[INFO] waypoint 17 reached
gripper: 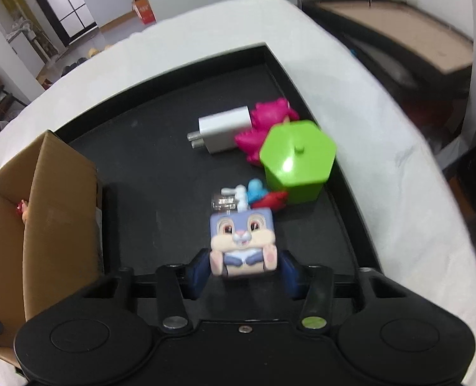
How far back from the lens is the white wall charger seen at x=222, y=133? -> 8 in
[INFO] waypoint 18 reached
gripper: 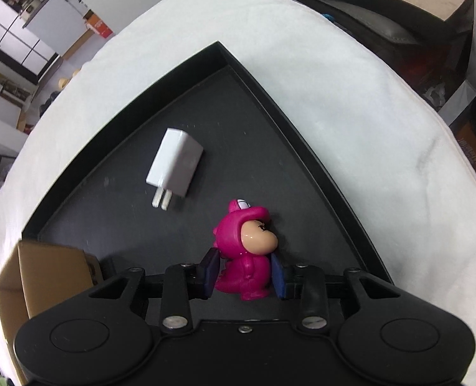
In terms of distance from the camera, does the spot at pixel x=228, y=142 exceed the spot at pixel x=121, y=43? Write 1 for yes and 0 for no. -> 0
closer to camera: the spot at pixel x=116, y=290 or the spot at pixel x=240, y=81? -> The spot at pixel x=116, y=290
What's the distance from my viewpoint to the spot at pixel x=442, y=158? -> 5 in
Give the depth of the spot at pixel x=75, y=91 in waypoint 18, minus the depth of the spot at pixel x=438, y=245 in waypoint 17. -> 9 in
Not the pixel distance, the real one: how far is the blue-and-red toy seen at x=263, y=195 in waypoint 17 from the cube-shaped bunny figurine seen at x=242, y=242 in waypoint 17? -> 2 in
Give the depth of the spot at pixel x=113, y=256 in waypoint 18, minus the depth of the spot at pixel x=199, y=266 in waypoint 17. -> 4 in
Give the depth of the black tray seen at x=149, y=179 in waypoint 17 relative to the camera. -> 9 in
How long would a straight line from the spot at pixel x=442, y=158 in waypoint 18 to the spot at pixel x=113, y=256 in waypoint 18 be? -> 12 in
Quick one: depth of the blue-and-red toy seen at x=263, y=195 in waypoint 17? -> 7 in
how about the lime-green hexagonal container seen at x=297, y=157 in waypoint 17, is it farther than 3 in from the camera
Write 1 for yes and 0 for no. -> 1
